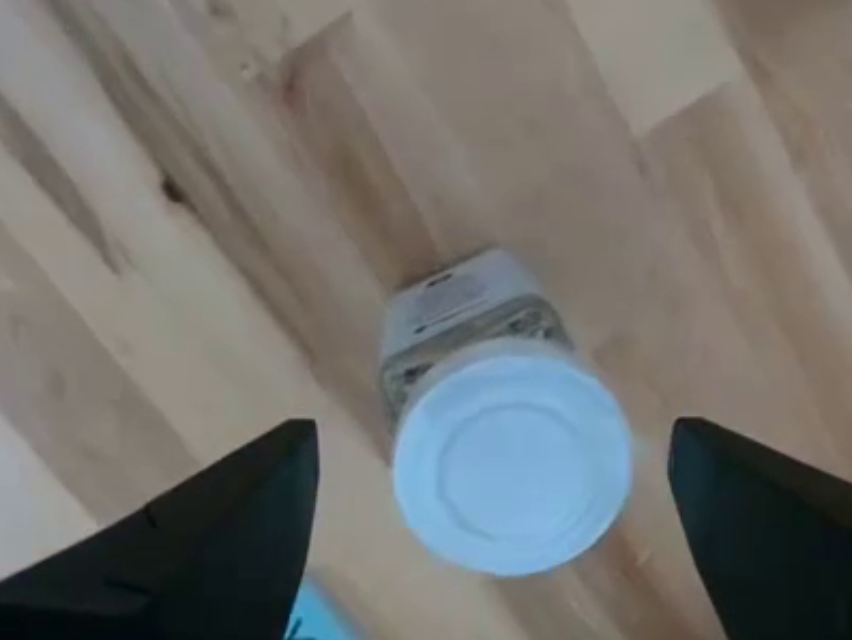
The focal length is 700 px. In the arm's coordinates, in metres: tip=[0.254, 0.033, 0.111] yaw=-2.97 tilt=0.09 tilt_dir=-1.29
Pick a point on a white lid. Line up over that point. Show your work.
White lid: pixel (507, 456)
Spot straight below the gripper: (500, 403)
Gap right in the picture ≈ 0.002 m
Gap up in the picture ≈ -0.011 m
Picture right, in the arm's axes = (cos(yaw), sin(yaw)) = (cos(-2.97), sin(-2.97)) = (-0.985, -0.171)
Picture up, in the arm's axes = (-sin(yaw), cos(yaw)) = (0.171, -0.985)
Move = gap right · picture right + gap up · picture up = 0.002 · (-0.985, -0.171) + (-0.011) · (0.171, -0.985) = (-0.004, 0.010) m
Target = tip + move = (0.254, 0.033) + (-0.004, 0.010) = (0.250, 0.043) m
Length of the move = √((-0.004)² + 0.010²) = 0.011 m
Lined up already (within 0.02 m)? 0.011 < 0.02, so yes
